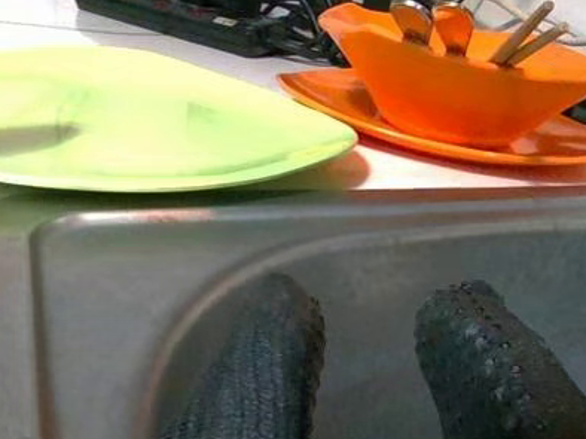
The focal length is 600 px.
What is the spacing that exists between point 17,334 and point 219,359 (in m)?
0.097

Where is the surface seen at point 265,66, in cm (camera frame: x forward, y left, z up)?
(54.1, 2.4, 13.4)

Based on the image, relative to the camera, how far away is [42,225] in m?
0.207

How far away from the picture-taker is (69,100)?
0.339 meters

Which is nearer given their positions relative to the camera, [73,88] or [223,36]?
[73,88]

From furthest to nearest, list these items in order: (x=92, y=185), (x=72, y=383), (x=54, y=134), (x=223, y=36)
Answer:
(x=223, y=36), (x=54, y=134), (x=92, y=185), (x=72, y=383)

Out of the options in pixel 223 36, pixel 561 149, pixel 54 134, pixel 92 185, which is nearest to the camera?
pixel 92 185

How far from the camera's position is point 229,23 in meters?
0.572

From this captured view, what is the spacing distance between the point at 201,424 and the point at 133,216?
0.530 ft

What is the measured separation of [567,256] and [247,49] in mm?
367

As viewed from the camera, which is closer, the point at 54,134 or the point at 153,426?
the point at 153,426

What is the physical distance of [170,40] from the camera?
58.8 centimetres

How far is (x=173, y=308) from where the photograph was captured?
0.578 ft

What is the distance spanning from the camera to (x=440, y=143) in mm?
330

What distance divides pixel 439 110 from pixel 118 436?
258 mm

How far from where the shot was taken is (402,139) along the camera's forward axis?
1.105 feet

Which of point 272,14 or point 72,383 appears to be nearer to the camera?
point 72,383

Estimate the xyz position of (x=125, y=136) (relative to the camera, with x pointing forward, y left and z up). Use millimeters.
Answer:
(295, 80, 39)

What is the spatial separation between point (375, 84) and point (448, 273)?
0.434 ft

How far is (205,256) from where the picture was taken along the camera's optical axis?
206 millimetres

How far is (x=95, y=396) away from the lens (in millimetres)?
139

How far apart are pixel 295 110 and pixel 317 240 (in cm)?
12.7

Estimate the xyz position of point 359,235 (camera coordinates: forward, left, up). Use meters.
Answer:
(0.246, -0.027, -0.007)
